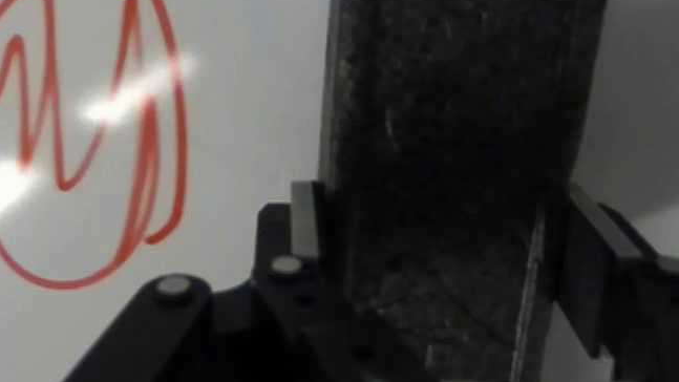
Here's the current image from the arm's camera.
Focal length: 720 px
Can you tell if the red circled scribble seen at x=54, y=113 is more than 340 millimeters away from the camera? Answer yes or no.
no

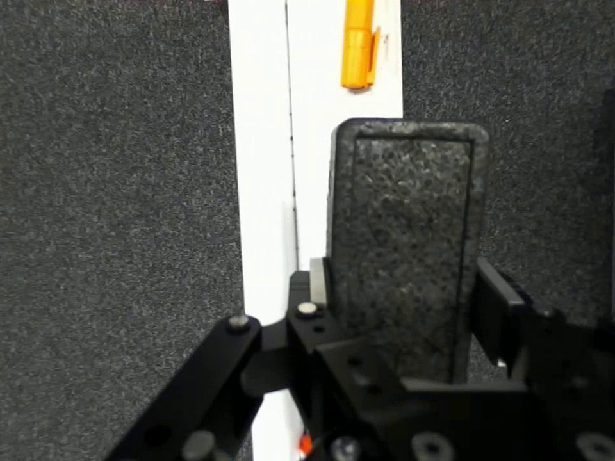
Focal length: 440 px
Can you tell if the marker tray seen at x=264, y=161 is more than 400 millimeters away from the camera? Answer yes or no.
no

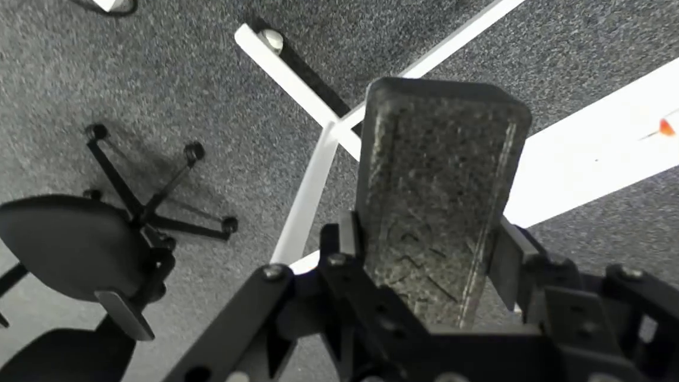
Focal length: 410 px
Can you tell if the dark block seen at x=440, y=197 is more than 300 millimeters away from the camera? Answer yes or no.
no

